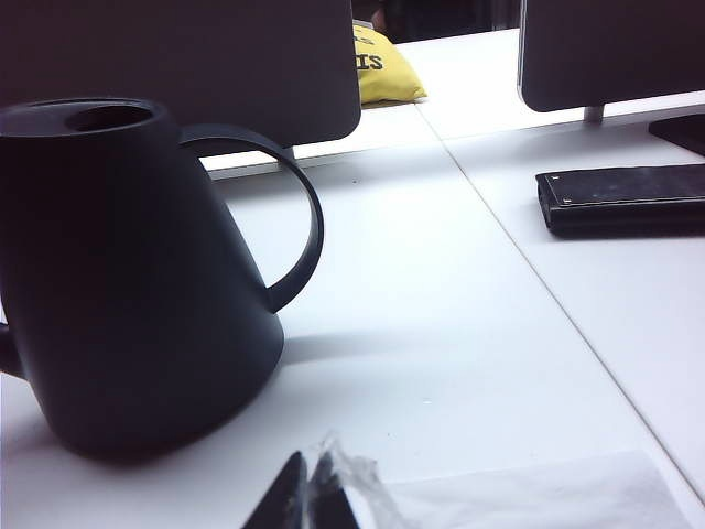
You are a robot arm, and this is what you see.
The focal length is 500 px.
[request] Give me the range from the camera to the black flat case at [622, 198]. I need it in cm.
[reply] Approx. 41.5 cm
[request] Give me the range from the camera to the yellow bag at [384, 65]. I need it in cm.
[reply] Approx. 82.8 cm
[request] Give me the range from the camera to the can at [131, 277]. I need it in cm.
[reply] Approx. 24.5 cm
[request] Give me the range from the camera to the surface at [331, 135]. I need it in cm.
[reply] Approx. 63.4 cm
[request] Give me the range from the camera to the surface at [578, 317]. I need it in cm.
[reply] Approx. 33.8 cm
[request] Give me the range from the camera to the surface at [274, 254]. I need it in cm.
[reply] Approx. 45.8 cm
